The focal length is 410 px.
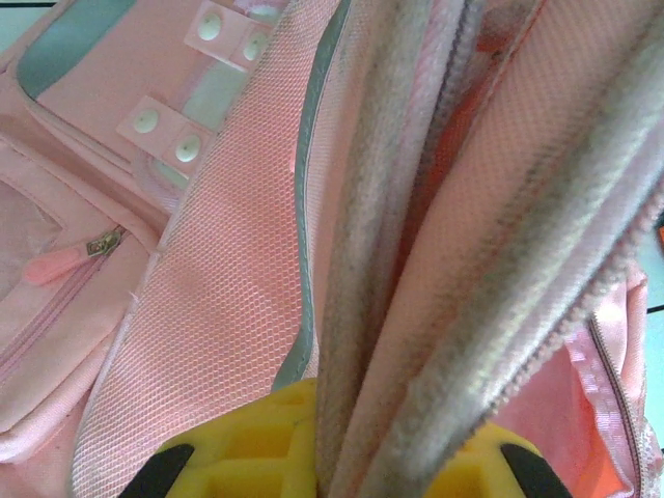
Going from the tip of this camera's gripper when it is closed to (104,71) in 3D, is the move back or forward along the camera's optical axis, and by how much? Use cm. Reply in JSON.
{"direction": "forward", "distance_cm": 14.8}

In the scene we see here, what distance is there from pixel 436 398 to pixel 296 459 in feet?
0.083

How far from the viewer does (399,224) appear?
62mm

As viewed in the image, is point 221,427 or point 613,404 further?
point 613,404

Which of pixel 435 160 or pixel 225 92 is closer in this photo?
pixel 435 160

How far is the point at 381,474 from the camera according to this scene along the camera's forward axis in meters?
0.051

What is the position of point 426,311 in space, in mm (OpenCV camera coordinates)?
(13, 8, 55)

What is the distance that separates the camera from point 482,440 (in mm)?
65

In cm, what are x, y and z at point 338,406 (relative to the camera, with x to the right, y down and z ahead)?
(0.1, 2.3, 6.2)

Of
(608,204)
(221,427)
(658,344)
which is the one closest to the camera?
(608,204)

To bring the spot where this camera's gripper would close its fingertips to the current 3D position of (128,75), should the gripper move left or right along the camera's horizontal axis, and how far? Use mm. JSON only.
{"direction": "left", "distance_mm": 120}

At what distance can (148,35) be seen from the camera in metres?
0.248

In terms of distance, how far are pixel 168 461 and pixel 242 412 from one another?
17mm

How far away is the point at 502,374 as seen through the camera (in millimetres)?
48

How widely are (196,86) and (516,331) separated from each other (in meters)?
0.232

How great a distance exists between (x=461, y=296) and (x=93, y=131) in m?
0.238

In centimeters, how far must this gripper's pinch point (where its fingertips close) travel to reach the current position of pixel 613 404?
18.6

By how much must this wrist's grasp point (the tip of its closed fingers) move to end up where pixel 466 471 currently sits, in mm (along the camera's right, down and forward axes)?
(18, -3, -36)

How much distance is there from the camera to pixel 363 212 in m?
0.061

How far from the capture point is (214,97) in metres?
0.229

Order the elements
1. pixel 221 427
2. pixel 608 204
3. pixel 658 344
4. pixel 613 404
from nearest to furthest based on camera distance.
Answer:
1. pixel 608 204
2. pixel 221 427
3. pixel 613 404
4. pixel 658 344

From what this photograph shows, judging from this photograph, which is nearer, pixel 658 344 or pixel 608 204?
pixel 608 204

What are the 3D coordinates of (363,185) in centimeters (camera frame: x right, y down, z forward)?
(0.5, -1.0, 6.1)

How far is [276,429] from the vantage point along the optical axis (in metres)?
0.071

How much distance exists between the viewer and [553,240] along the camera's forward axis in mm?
47

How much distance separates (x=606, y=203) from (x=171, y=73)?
0.813 ft
